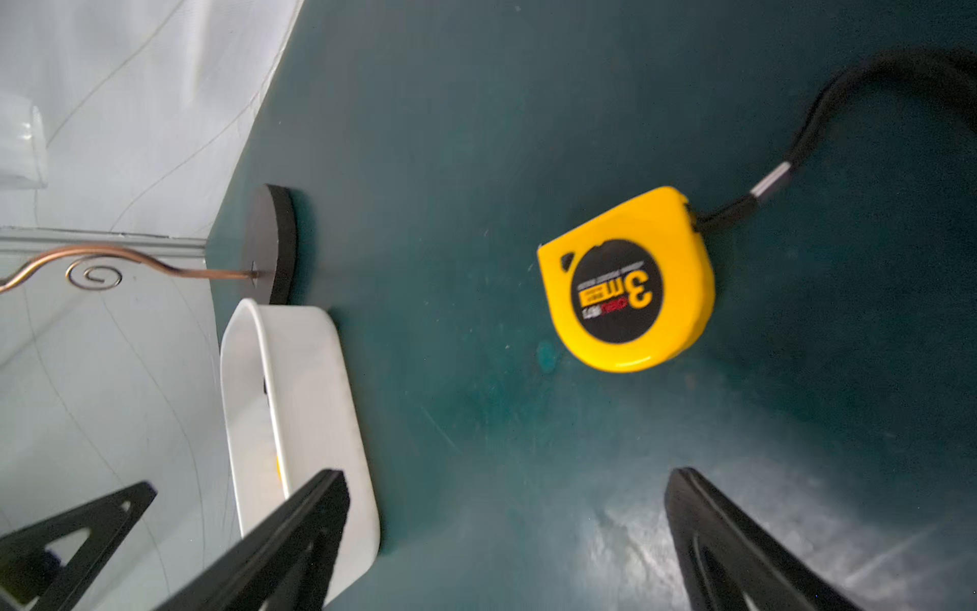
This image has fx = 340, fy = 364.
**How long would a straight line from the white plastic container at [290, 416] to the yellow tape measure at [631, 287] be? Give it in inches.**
10.4 in.

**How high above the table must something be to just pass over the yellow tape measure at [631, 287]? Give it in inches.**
1.1 in.

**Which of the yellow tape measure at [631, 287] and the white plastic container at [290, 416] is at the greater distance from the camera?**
The white plastic container.

